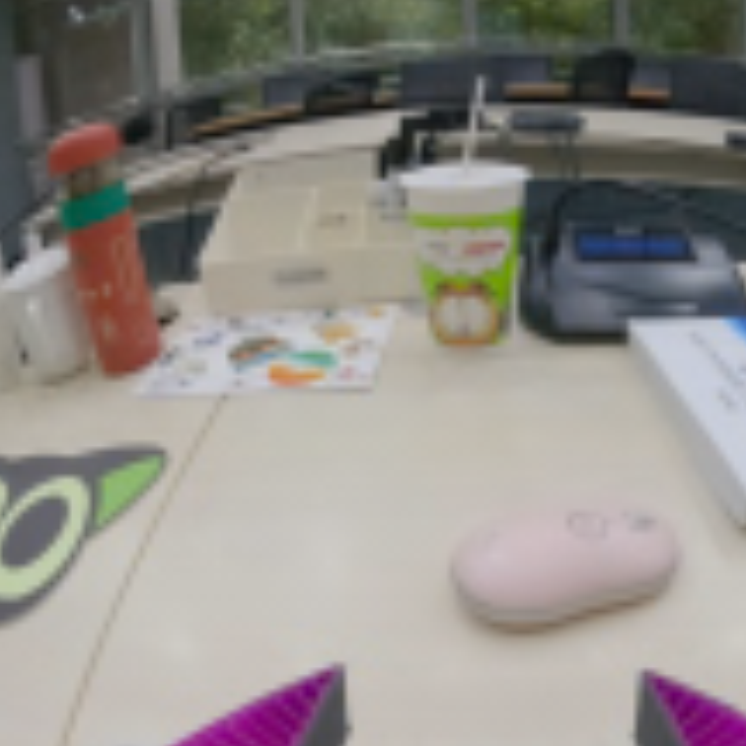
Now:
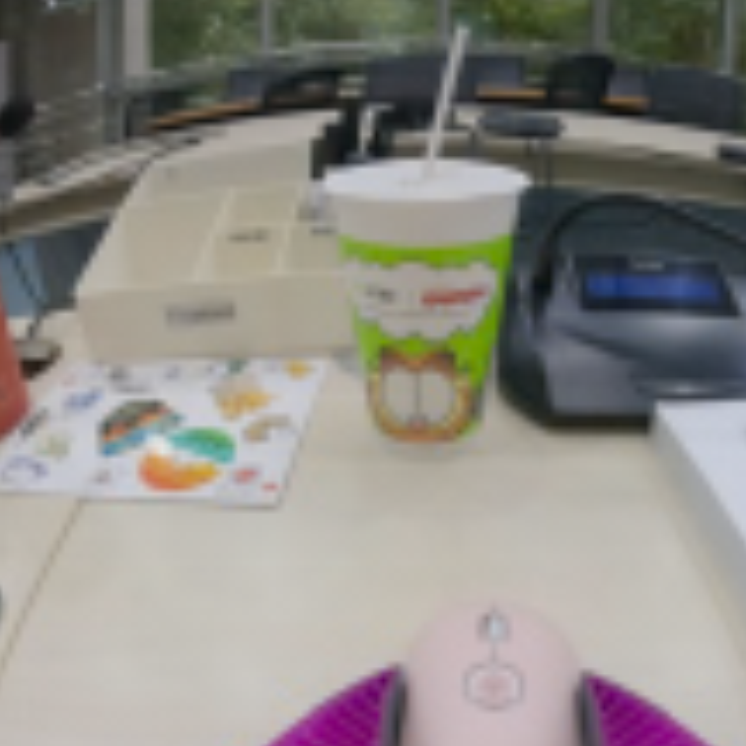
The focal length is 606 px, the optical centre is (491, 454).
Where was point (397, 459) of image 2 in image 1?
[449, 358]
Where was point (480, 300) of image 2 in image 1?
[501, 249]
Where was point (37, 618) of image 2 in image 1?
[199, 461]
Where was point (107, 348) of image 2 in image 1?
[224, 304]
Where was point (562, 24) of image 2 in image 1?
[588, 16]
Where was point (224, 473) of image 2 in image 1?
[331, 373]
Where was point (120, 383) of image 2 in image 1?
[238, 327]
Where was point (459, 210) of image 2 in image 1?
[485, 194]
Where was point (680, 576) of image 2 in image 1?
[639, 420]
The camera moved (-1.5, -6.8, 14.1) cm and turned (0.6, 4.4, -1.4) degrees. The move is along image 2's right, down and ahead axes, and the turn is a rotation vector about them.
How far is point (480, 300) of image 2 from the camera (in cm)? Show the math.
In image 1: (501, 249)
Lens distortion: too large to triangulate
Depth by eye ≈ 25.8 cm
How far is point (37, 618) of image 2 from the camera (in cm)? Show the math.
In image 1: (199, 461)
Lens distortion: too large to triangulate
Depth by eye ≈ 20.1 cm
